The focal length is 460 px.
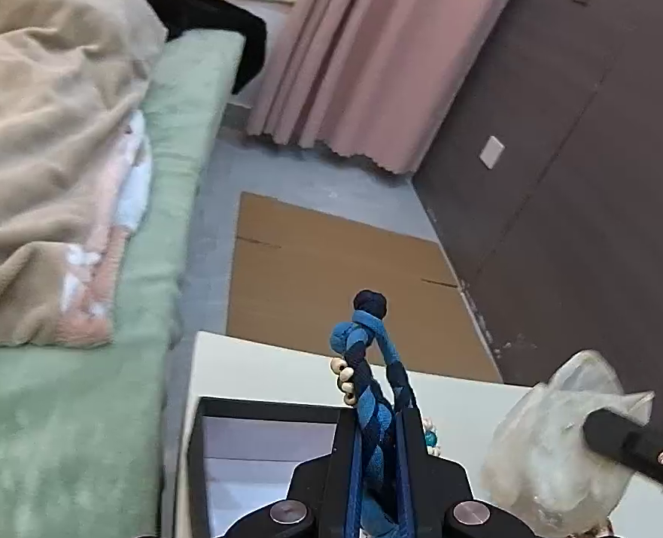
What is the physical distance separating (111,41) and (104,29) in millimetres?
18

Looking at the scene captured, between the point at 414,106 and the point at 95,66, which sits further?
the point at 414,106

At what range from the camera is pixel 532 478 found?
14.2cm

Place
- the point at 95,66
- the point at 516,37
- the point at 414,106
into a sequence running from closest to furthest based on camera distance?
the point at 95,66 → the point at 516,37 → the point at 414,106

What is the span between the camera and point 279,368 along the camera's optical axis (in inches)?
12.46

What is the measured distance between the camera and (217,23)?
3.427 ft

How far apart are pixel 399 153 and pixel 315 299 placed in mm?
854

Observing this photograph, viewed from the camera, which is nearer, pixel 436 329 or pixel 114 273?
pixel 114 273

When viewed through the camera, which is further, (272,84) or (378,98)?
(378,98)

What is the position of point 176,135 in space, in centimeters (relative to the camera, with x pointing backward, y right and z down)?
(-55.3, -19.9, -17.1)

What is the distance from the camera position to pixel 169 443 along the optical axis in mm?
266

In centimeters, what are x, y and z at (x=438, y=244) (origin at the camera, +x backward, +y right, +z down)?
(-156.6, 36.6, -8.5)

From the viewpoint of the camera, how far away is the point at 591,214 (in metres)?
0.949

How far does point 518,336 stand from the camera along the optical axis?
109.4 centimetres

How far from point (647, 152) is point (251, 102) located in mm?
1257

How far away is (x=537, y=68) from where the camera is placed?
1238 mm

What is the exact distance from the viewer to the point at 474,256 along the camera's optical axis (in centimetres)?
136.1

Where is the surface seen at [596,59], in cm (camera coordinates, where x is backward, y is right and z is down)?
(-99.8, 68.6, -57.8)

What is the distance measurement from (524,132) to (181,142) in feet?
3.464

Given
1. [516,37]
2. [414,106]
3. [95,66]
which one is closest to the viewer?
[95,66]

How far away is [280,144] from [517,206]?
93.7 centimetres

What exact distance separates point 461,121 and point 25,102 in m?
1.538

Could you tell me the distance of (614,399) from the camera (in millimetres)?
152
